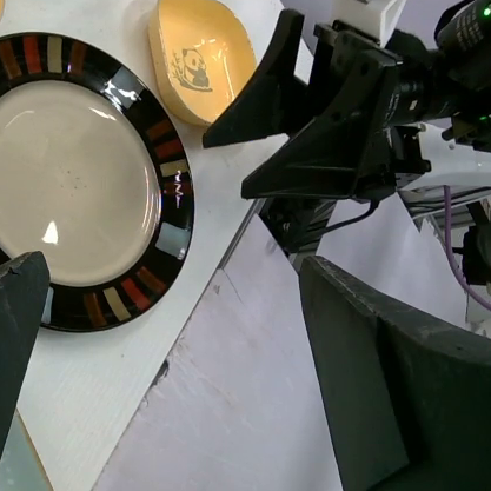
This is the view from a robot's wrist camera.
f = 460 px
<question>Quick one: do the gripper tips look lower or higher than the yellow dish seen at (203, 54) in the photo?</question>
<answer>Lower.</answer>
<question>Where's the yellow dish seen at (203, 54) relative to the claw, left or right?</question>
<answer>Right.</answer>
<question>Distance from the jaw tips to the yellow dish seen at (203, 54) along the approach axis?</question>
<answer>0.38 m.</answer>
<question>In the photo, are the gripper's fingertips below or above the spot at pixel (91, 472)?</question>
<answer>Above.</answer>
